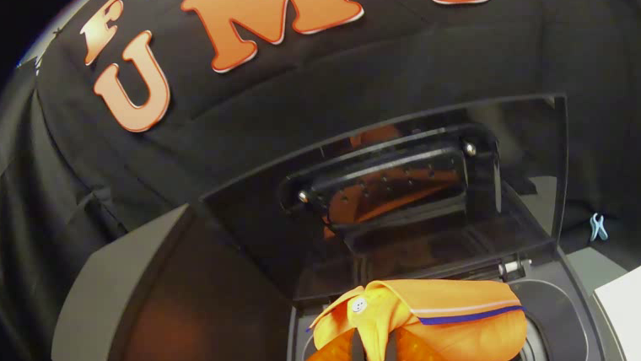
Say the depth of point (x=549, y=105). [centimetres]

19.4 cm

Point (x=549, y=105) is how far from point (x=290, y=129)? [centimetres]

56.8 cm

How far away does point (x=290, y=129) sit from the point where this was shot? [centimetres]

67.3 cm

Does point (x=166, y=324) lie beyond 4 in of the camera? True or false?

true

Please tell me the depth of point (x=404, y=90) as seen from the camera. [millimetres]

590 mm

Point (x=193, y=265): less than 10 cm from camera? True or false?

false

